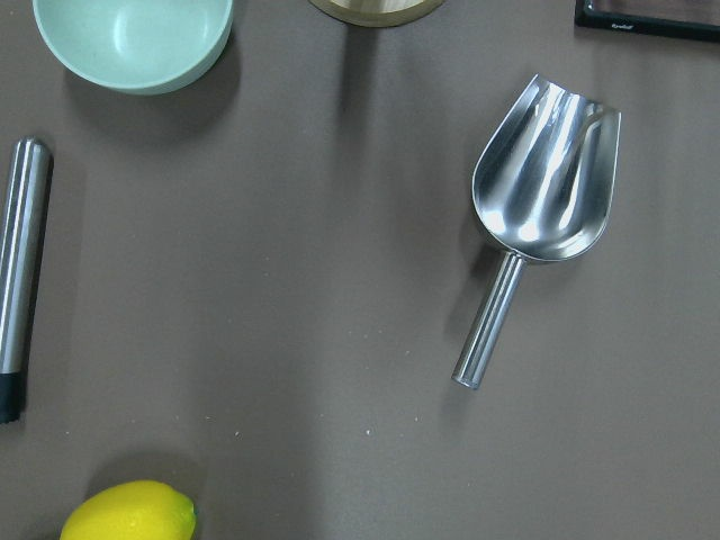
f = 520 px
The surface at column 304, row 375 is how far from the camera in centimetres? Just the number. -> 39.0
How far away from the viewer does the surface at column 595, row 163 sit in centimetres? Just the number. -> 37.4
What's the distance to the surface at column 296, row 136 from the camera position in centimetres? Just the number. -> 40.0
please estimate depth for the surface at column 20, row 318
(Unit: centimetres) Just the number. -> 37.8
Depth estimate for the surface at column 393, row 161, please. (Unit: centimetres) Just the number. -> 39.9
